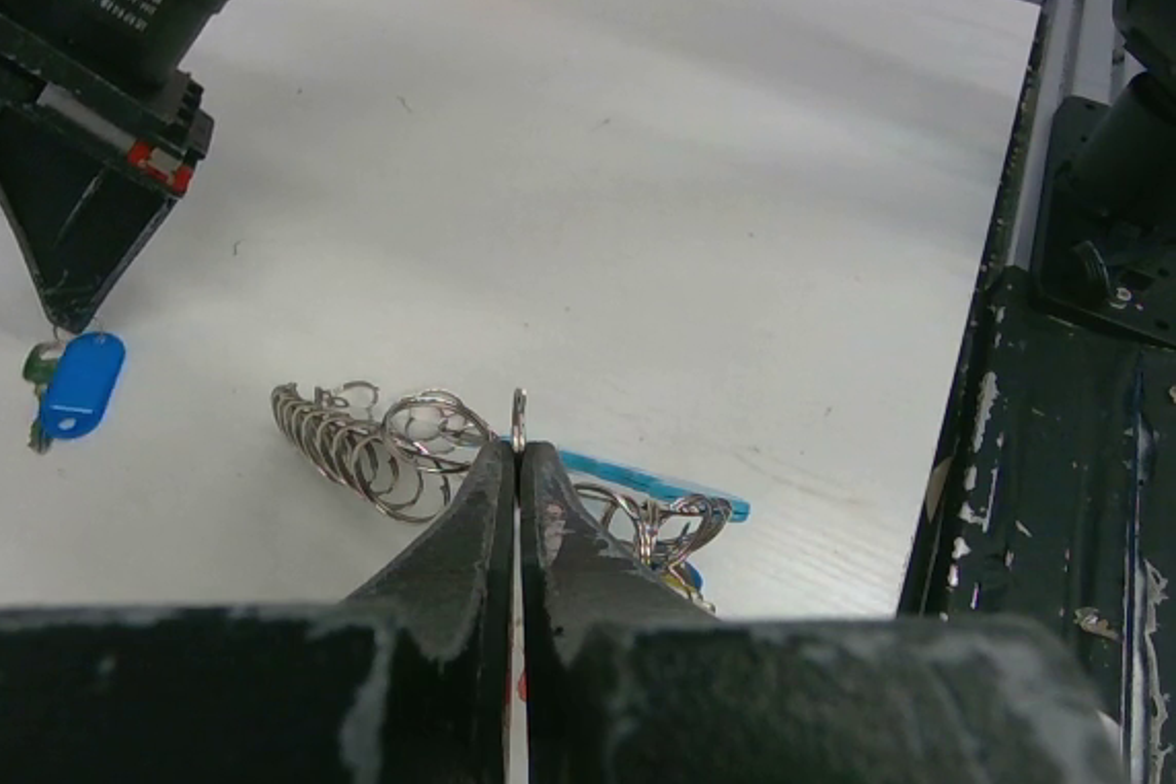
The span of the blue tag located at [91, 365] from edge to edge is 2.3 centimetres.
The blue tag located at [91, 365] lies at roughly 30.9 centimetres from the camera.
